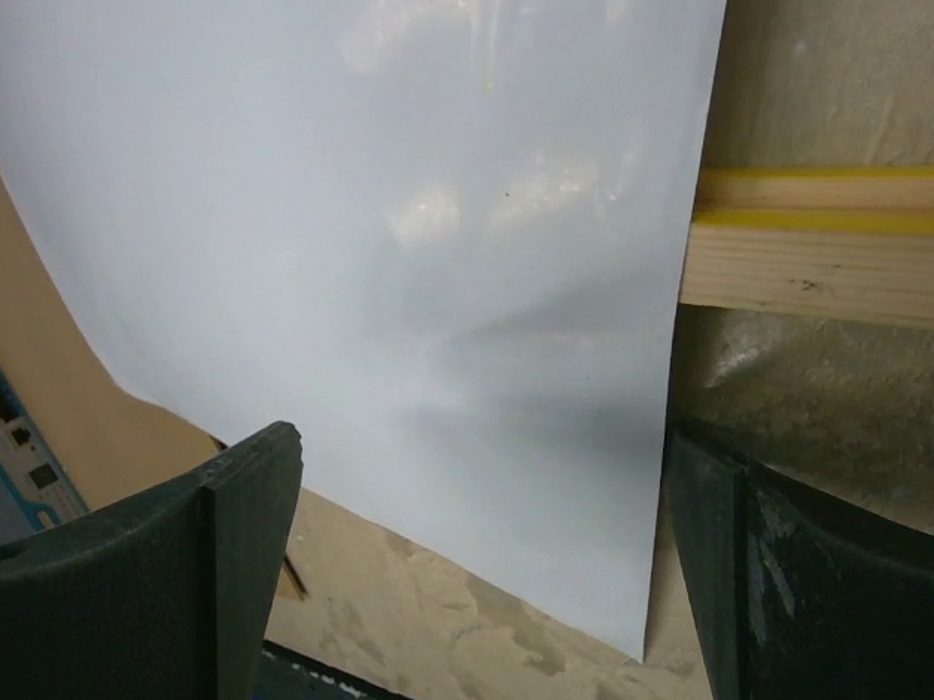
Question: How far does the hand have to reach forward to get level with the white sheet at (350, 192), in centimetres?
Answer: 6.6 centimetres.

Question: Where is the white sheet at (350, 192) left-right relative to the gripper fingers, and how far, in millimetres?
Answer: Left: 36 millimetres.

